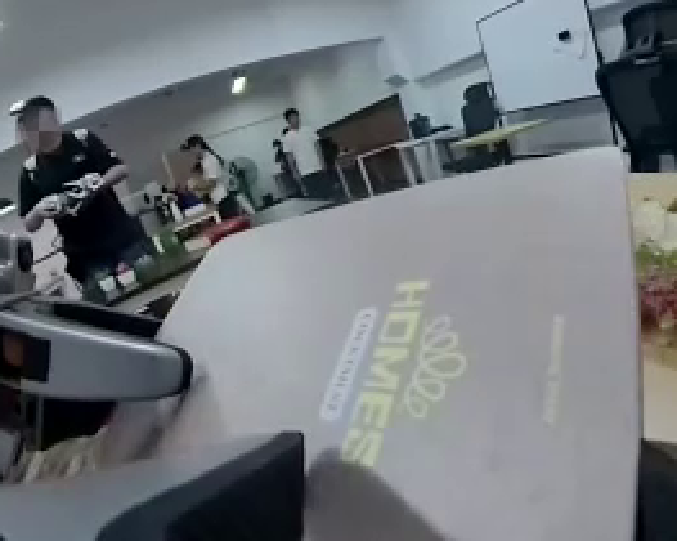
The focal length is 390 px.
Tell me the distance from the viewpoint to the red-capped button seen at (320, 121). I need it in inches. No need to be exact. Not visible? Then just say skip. skip
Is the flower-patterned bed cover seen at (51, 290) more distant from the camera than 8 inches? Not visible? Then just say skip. skip
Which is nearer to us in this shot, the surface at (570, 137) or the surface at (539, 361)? the surface at (539, 361)
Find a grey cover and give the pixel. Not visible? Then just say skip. (433, 431)
